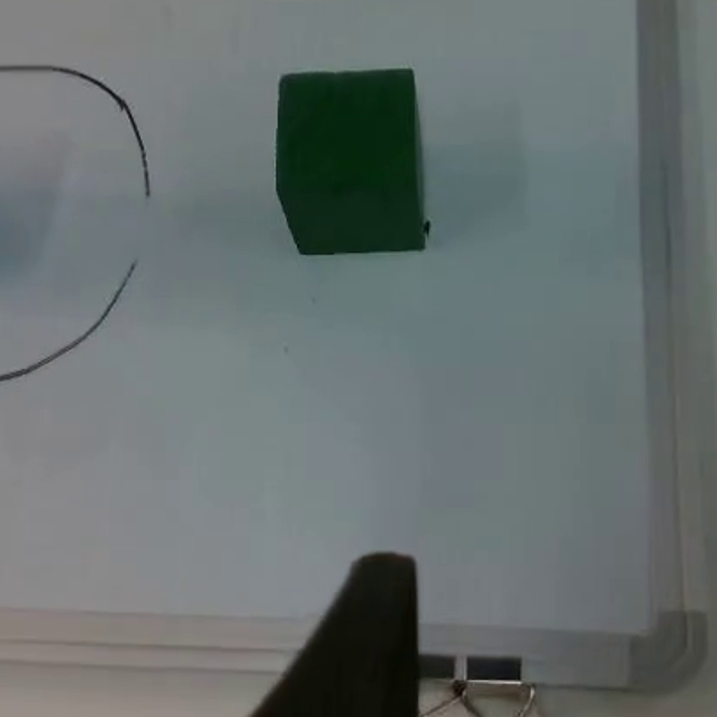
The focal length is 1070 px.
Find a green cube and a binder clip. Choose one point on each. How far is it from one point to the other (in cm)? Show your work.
Green cube: at (352, 162), depth ~ 36.1 cm
Binder clip: at (484, 693), depth ~ 34.0 cm
Difference in the image plane ~ 17.7 cm
Depth difference = 36.1 - 34.0 = 2.1 cm
Total distance = sqrt(difference in the image plane**2 + depth difference**2) = sqrt(17.7**2 + 2.1**2) = 17.8 cm
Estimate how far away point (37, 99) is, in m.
0.447
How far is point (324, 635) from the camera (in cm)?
9.8
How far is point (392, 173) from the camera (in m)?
0.361
